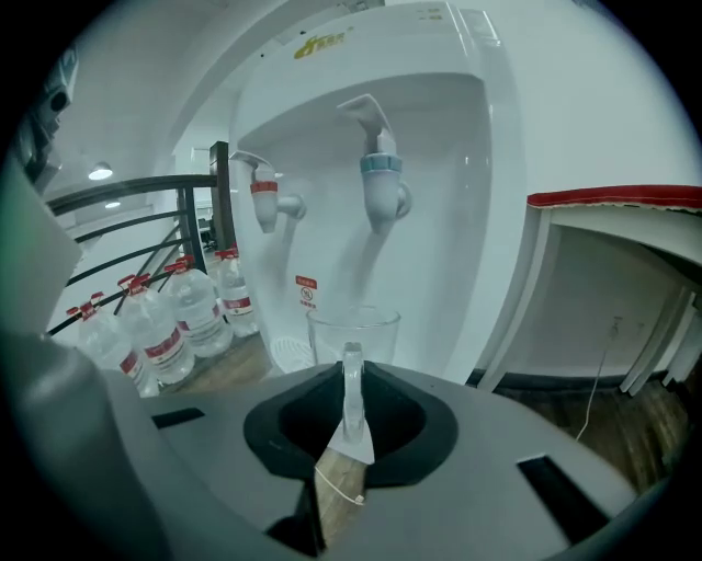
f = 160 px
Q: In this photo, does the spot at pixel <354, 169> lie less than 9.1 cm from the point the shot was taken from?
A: no
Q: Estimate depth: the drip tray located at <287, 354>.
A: approx. 22.9 cm
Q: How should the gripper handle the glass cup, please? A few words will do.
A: Grip the handle gently, keeping it upright.
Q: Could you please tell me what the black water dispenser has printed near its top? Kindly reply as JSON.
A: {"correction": "The water dispenser is white, not black.", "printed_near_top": "a gold-coloured logo with characters"}
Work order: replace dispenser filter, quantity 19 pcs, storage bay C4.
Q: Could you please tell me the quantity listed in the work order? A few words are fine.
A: 19 pcs
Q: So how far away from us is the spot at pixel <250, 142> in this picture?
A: approx. 12.7 cm
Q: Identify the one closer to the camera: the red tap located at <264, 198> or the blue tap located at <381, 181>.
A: the blue tap
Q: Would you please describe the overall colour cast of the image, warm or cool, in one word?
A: Cool
